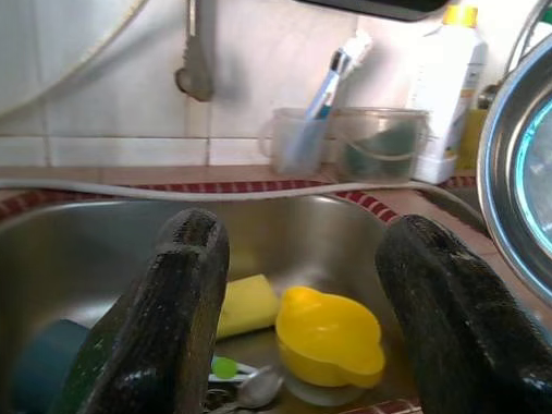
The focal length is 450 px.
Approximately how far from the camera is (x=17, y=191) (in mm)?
427

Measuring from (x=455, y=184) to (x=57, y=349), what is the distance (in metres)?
0.527

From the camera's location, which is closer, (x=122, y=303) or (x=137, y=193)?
(x=122, y=303)

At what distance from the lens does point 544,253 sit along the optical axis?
20.9 centimetres

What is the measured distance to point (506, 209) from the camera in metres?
0.211

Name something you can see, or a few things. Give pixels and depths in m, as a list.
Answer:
- yellow cup (329, 339): 0.436 m

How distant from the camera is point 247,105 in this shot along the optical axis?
0.552m

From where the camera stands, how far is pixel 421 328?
0.080m

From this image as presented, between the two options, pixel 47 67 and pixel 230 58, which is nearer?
pixel 47 67

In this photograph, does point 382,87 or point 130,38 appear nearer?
point 130,38

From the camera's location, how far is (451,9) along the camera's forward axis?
534mm

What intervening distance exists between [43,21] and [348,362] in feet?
1.479

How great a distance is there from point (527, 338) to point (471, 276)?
13 mm

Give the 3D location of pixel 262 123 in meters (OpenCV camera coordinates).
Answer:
(-0.017, -0.109, 0.568)

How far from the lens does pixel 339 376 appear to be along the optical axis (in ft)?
1.316

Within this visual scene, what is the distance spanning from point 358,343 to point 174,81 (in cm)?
35.2

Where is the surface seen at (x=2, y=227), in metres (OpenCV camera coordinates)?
(-0.242, 0.018, 0.383)

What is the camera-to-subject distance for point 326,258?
1.806ft
